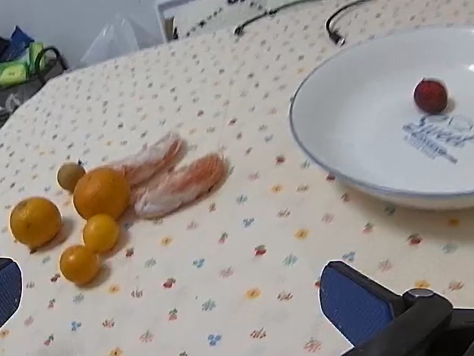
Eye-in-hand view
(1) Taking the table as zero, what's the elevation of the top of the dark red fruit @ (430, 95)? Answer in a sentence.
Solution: Its top is 2.6 centimeters up.
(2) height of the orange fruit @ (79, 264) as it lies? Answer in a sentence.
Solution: It stands 2.1 centimeters high.
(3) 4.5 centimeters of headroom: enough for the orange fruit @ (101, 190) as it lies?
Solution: Yes.
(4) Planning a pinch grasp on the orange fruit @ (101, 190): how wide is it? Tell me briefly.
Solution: 4.0 centimeters, roughly.
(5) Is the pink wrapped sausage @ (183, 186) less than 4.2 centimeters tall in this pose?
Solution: Yes.
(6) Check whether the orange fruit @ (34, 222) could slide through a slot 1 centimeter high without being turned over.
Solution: No.
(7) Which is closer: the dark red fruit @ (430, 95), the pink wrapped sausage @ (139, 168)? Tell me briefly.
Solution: the dark red fruit
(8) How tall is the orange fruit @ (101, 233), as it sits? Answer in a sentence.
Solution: It stands 2.1 centimeters high.
